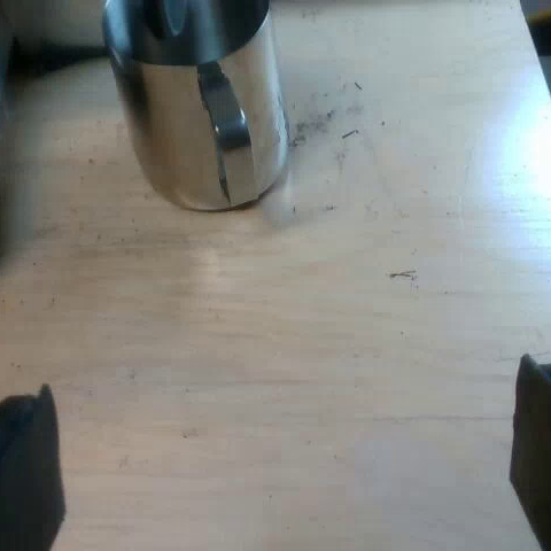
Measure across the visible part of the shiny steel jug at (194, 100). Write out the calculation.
True size: about 7.1 cm
Endpoints: (126, 111), (280, 87)
Size in pixels = sqrt((280 - 126)^2 + (111 - 87)^2) = 156 px
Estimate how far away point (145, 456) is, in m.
0.287
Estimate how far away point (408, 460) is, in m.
0.277
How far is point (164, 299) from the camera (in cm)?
32.8
